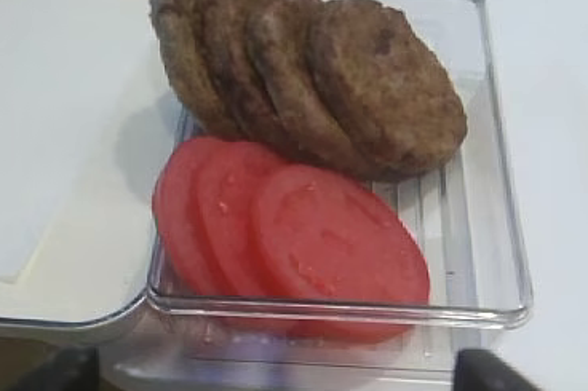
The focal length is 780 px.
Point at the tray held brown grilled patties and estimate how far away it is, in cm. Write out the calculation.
Location: (301, 71)
Edge pixels: (274, 0), (342, 173)
Apparent span = √((342 - 274)² + (173 - 0)²) = 186 px
Physical span ≈ 7.9 cm
Depth = focal length · physical span / apparent span = 780 · 7.9 / 186 = 33.1 cm
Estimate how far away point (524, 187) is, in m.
0.361
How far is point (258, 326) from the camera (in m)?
0.278
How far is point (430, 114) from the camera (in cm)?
34.9
